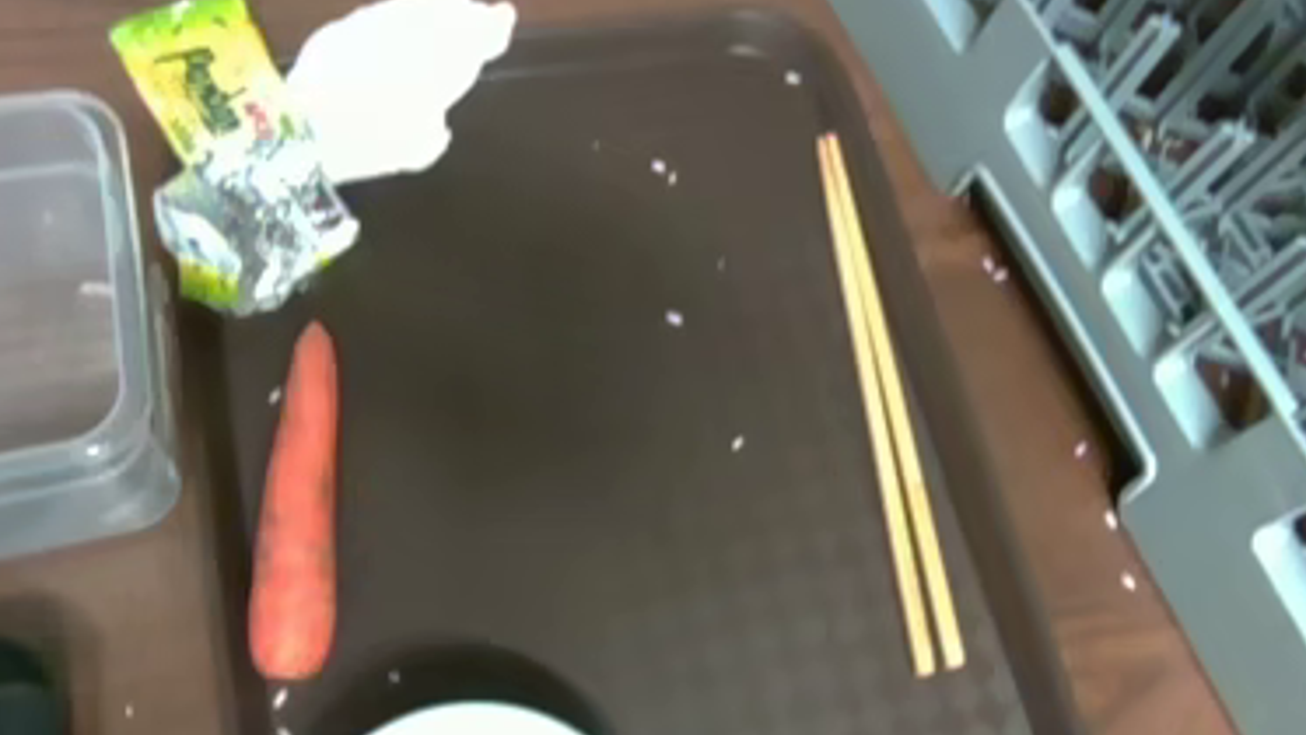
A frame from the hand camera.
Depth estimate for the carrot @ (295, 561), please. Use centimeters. 39.3
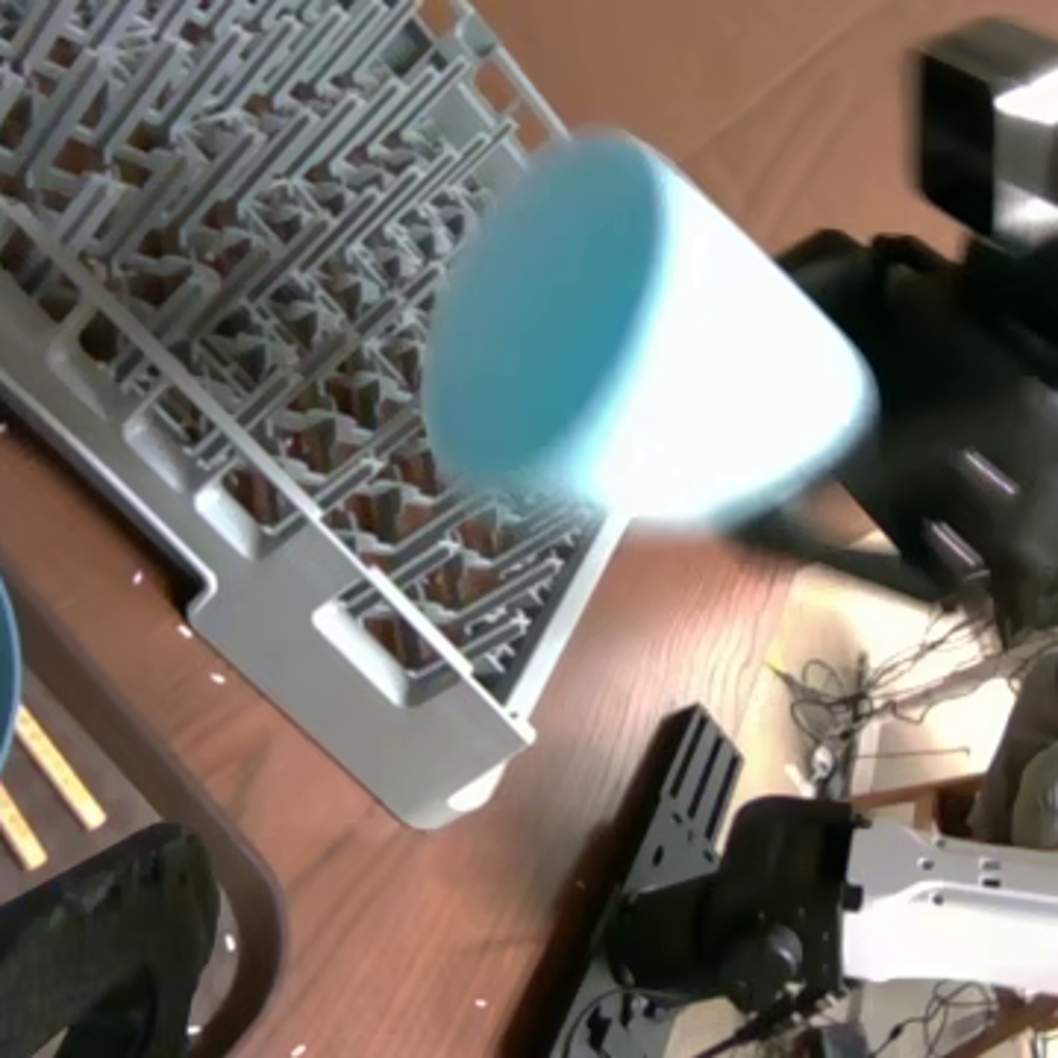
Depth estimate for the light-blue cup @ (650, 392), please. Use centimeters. 17.3
